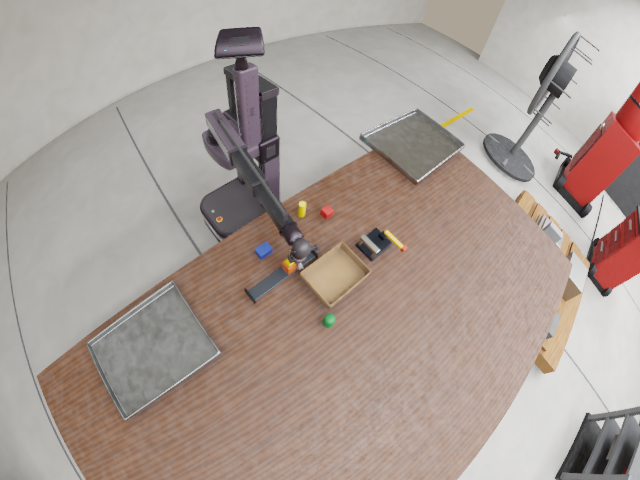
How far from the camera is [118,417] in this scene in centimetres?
86.6

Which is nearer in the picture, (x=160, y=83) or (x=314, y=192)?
(x=314, y=192)

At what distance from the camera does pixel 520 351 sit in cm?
121.9

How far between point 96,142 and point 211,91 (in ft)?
5.459

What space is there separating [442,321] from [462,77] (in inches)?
211.66

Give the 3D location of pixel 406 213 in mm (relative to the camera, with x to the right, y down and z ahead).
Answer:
(483, -148, 1567)

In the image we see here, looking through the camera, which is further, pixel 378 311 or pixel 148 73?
pixel 148 73

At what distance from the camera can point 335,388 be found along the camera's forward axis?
1078mm

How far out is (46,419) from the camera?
49.87 inches

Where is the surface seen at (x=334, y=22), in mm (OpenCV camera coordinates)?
(297, -4453, 4781)

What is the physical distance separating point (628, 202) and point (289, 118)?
6426 millimetres

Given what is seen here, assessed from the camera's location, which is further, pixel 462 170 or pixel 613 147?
pixel 613 147

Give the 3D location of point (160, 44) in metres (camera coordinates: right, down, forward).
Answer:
(-2.265, -2.776, 3.026)

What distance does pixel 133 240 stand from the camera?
218.2 cm

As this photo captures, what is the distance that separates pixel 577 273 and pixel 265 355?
2831 mm

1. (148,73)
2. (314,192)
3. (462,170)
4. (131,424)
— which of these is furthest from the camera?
(148,73)

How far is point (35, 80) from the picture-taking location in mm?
1961

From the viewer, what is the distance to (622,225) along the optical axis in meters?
2.283

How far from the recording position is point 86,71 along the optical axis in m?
2.487

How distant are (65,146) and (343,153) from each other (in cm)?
365.5

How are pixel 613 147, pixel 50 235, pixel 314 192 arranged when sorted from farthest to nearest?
pixel 613 147 > pixel 50 235 > pixel 314 192

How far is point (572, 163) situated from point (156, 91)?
6214 mm

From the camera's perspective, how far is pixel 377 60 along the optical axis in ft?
14.222
